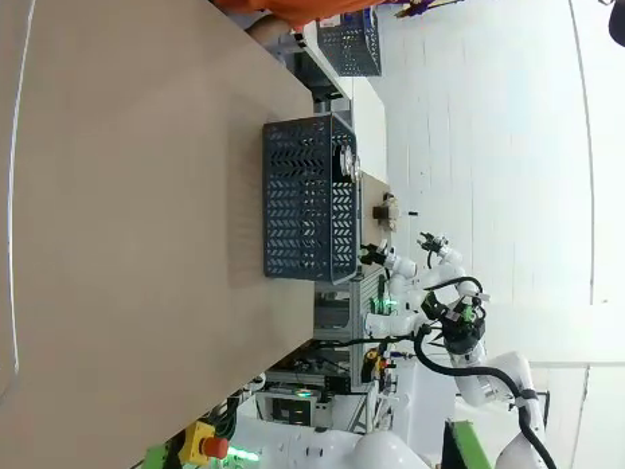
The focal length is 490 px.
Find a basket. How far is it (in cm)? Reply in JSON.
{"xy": [311, 204], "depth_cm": 80.1}
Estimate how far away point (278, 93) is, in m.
0.893
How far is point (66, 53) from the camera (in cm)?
37.7
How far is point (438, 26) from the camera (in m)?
3.947
